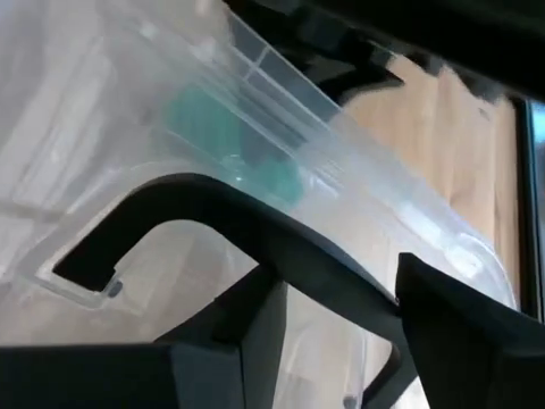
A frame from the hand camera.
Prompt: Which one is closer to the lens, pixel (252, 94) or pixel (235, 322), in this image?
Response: Pixel (235, 322).

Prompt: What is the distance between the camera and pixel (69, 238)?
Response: 238 mm.

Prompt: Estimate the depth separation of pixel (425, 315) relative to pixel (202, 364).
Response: 36 mm.

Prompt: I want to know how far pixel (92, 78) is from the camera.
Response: 277 mm.

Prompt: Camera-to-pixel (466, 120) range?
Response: 510 mm.

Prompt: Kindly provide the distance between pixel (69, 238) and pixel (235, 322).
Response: 208 mm.

